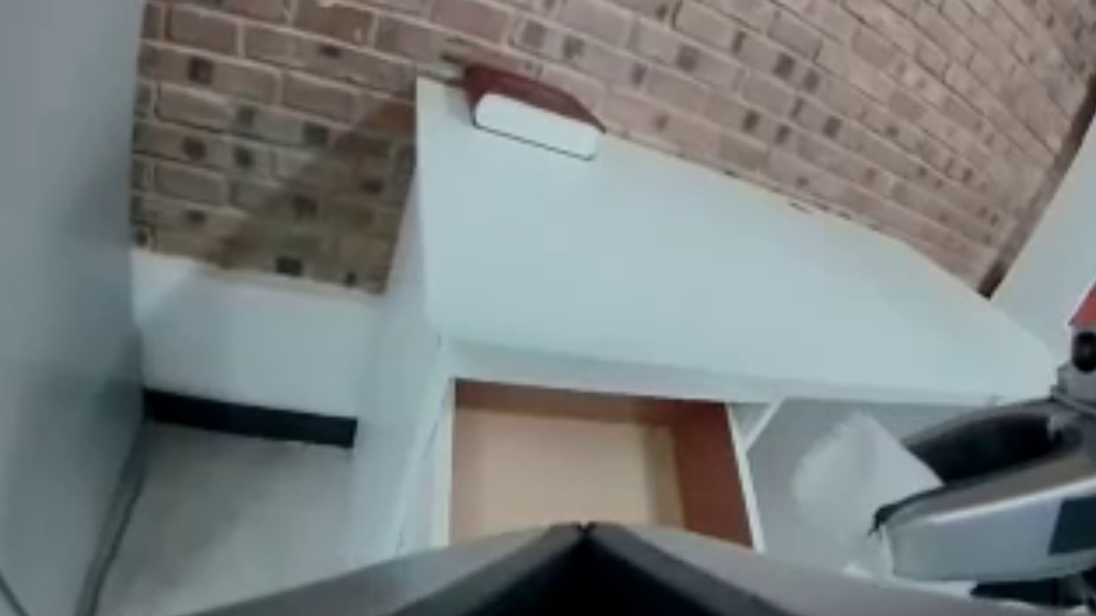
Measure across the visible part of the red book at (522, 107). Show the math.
Physical span ≈ 16.2 cm
Endpoints: (468, 91), (599, 132)
Apparent span = √((599 − 468)² + (132 − 91)²) = 137 px
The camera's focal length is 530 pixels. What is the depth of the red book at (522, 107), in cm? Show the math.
Distance = focal length × physical span / apparent span = 530 × 16.2 / 137 = 62.7 cm
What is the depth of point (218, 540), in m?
0.727
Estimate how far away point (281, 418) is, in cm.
91.2
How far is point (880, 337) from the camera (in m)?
0.529
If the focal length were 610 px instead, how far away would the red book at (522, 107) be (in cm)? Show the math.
Distance = focal length × physical span / apparent span = 610 × 16.2 / 137 = 72.1 cm
